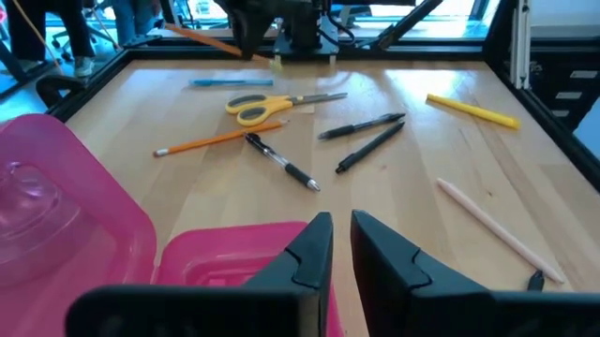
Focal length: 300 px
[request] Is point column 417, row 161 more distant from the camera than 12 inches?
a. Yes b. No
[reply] a
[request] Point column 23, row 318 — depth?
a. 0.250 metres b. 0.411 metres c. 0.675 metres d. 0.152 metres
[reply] a
